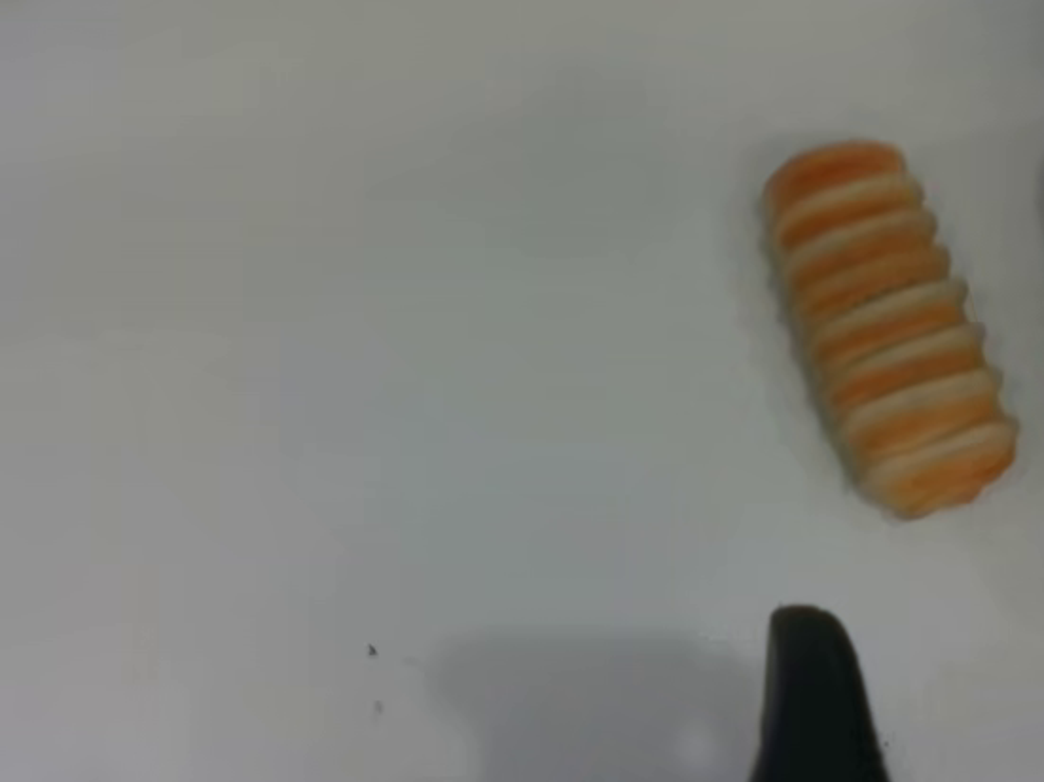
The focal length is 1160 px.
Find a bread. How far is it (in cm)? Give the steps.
Pixel: (889, 328)
Edge pixels: (819, 148), (948, 506)
Span in pixels = √((948 - 819)² + (506 - 148)²) = 381 px
Actual span ≈ 14.8 cm
Distance from the camera = focal length · actual span / span in pixels = 1160 · 14.8 / 381 = 45.1 cm
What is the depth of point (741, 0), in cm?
51.5
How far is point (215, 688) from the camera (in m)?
0.442
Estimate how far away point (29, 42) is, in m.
0.514
